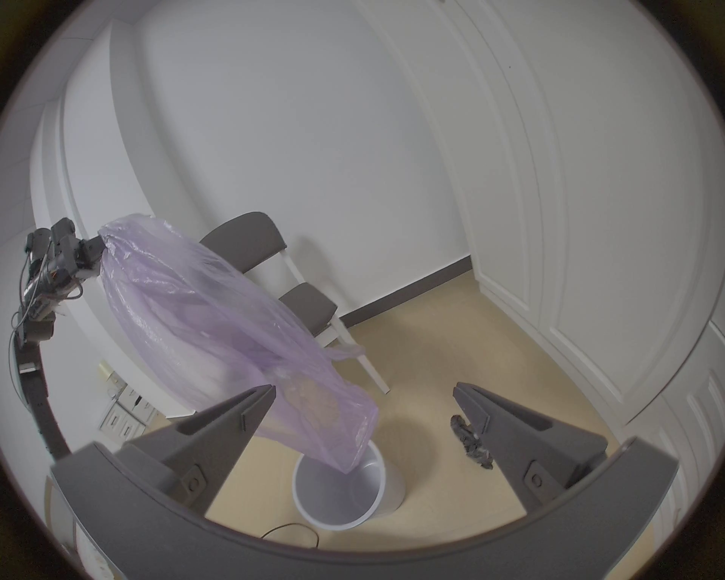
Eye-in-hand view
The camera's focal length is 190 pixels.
Give me the direct distance from the point at <386, 295> to the point at <370, 279>.
a. 0.062 m
b. 0.135 m
b.
Give me the direct distance from the point at <476, 321> to the point at <387, 452>.
a. 0.613 m
b. 0.876 m
c. 1.253 m
d. 1.793 m
a.
Give me the direct distance from the point at <409, 418> to the point at <486, 302>.
a. 0.602 m
b. 2.785 m
c. 5.990 m
d. 1.295 m
a.
So how far away from us is the point at <386, 295> in this picture?
a. 1.914 m
b. 6.124 m
c. 1.070 m
d. 3.424 m
c.
which is deeper the point at <476, 321> or the point at <409, 418>
a. the point at <476, 321>
b. the point at <409, 418>
a.
As seen in the photo, which lies farther from the camera: the point at <486, 302> or the point at <370, 279>?
a. the point at <486, 302>
b. the point at <370, 279>
b.
Does the camera see the point at <435, 182> from a shorter distance than the point at <387, 452>?
a. Yes
b. No
b.
